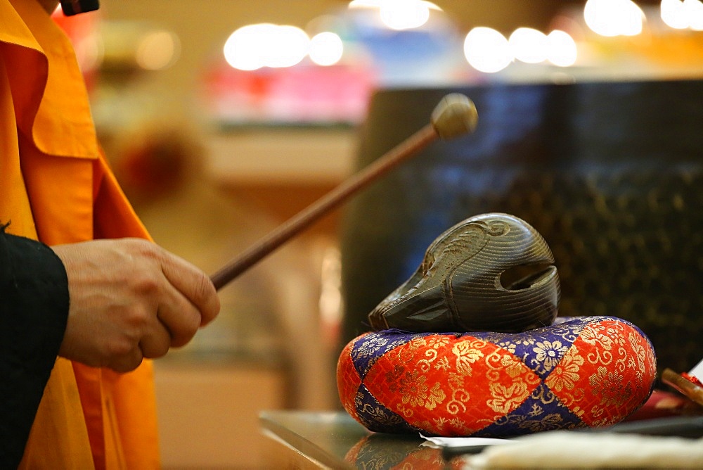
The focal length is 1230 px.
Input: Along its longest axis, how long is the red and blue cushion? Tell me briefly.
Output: I make the red and blue cushion about 18.5 cm.
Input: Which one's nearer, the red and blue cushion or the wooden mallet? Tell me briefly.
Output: Going with the red and blue cushion.
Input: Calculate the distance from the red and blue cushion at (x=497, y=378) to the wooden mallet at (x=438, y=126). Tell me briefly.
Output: roughly 24.3 cm
